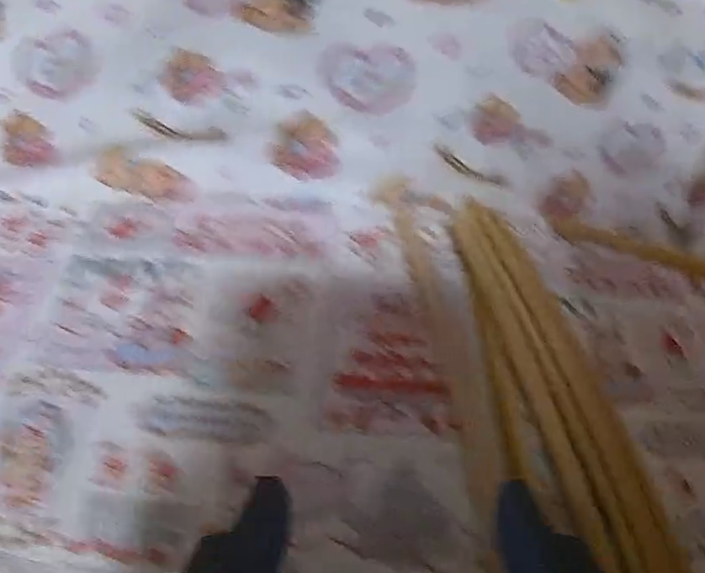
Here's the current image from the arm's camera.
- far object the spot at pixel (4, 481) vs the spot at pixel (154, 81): the spot at pixel (154, 81)
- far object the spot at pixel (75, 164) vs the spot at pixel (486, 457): the spot at pixel (75, 164)
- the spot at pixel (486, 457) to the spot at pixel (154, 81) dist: 7.5 in
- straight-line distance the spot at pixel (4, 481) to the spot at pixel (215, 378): 3.2 in
